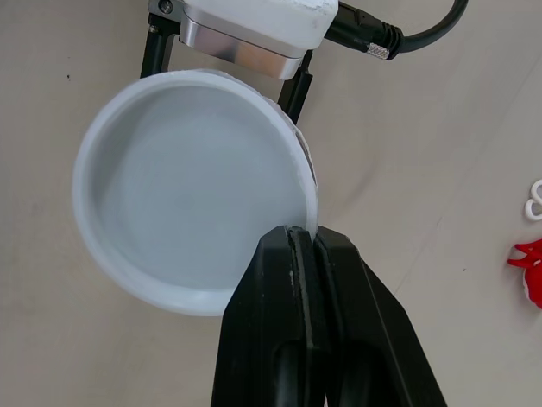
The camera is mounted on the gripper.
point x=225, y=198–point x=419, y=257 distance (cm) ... 28
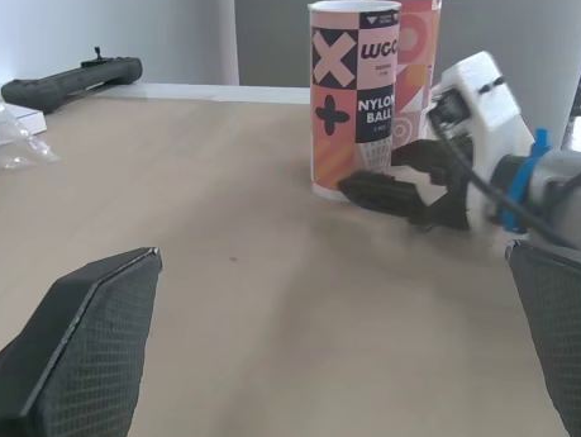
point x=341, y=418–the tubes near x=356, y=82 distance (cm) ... 27
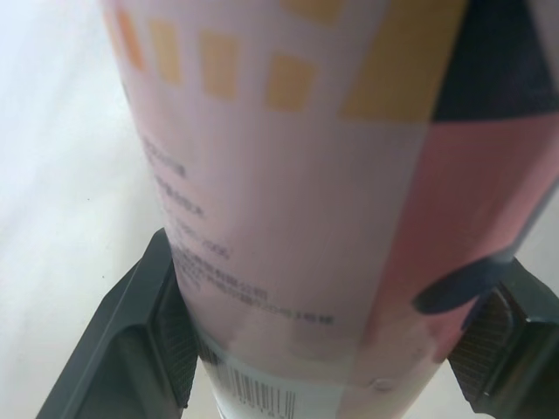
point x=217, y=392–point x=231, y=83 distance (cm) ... 7
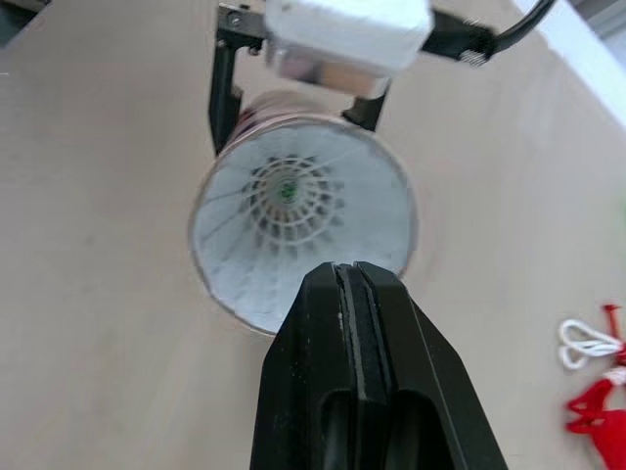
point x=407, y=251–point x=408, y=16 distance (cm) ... 8
